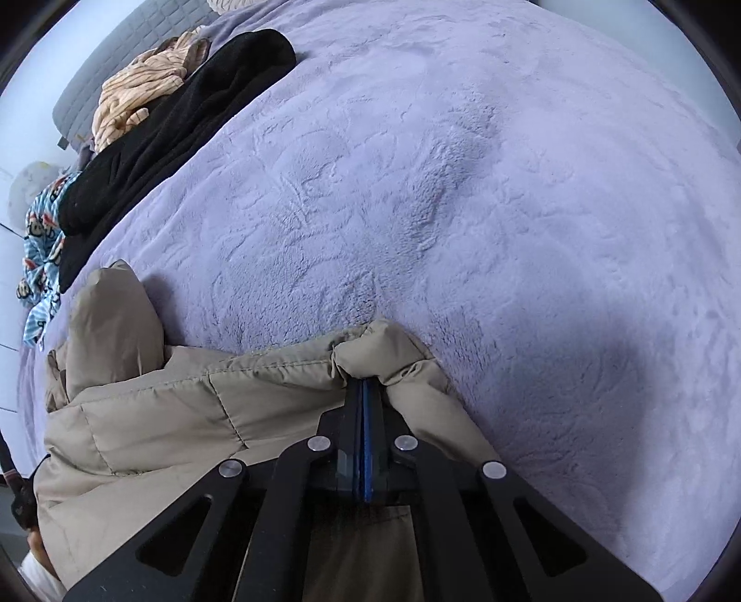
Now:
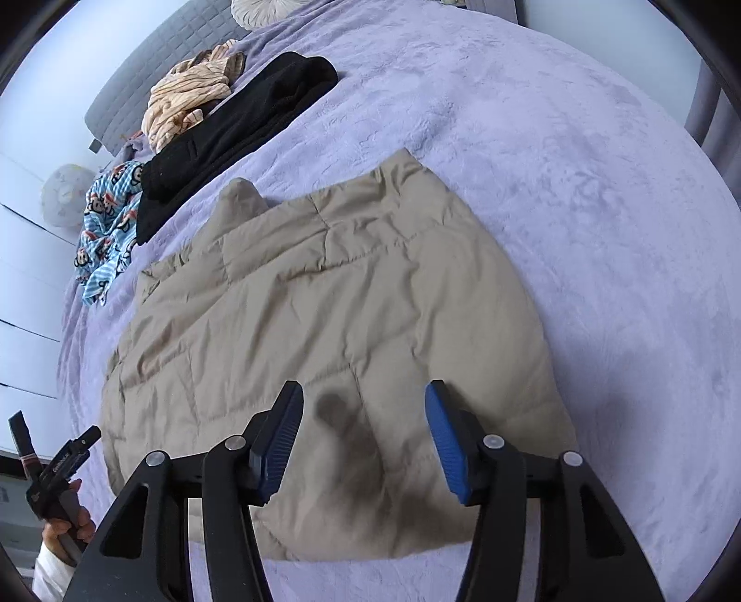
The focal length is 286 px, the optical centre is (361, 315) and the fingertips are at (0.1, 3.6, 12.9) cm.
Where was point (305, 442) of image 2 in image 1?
out of view
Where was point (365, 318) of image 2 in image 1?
out of view
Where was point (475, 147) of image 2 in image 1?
[547, 225]
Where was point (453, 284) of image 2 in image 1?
out of view
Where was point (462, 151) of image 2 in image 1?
[518, 233]
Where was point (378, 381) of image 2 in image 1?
out of view
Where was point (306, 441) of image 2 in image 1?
out of view
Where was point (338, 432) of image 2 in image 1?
out of view
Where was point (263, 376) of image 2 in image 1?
out of view
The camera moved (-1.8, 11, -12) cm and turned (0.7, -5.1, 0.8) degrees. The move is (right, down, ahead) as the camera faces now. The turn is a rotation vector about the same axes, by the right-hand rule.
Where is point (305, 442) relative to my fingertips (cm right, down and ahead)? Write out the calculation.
Same point in image 1: out of view, so can't triangulate
Depth by eye: about 13.8 cm
Right of the camera: about -3.0 cm
Down from the camera: about 6.7 cm
From the fingertips = (right, down, depth) - fingertips = (-3.0, 6.7, 13.8) - (0.1, 3.6, 12.9) = (-3.1, 3.1, 0.9) cm
Between the fingers? no
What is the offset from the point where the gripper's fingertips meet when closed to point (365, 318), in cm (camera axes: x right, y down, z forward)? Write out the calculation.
Same point in image 1: out of view, so can't triangulate
Depth by eye: about 15.7 cm
Right of the camera = (x - centre x) * depth / focal length = (365 - 361) * 15.7 / 286 = 0.2 cm
Down from the camera = (y - centre y) * depth / focal length = (318 - 315) * 15.7 / 286 = 0.2 cm
From the fingertips = (right, down, depth) - fingertips = (0.2, 0.2, 15.7) - (0.1, 3.6, 12.9) = (0.1, -3.4, 2.8) cm
Between the fingers? no
